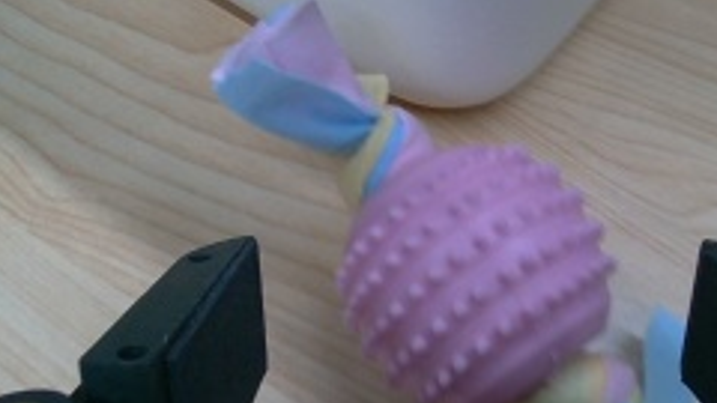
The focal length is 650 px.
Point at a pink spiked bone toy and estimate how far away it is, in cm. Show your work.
Location: (476, 270)
Edge pixels: (390, 369), (605, 257)
Apparent size = √((605 - 390)² + (369 - 257)²) = 242 px
Actual size ≈ 4.5 cm
Depth = focal length × actual size / apparent size = 650 × 4.5 / 242 = 12.1 cm
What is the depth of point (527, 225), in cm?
11.7
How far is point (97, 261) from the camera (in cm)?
16.9
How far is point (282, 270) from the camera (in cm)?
17.1
